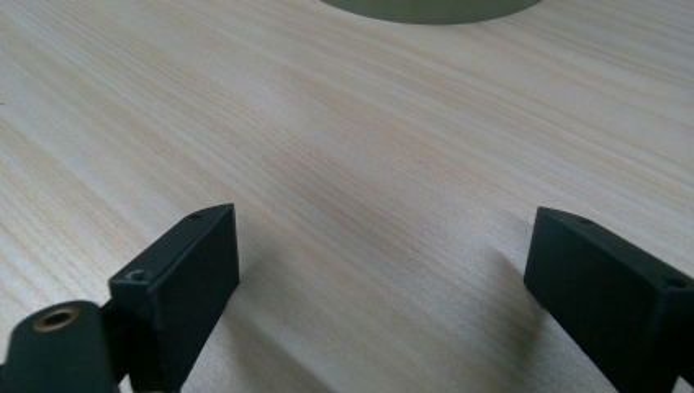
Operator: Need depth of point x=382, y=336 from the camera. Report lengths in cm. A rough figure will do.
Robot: 10 cm
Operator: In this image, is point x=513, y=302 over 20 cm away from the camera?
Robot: No
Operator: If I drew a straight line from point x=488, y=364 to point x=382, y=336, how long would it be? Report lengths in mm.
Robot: 29 mm
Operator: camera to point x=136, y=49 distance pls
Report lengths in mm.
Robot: 152 mm
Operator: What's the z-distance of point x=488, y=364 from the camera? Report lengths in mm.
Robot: 94 mm
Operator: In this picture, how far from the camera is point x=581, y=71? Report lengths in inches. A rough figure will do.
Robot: 6 in
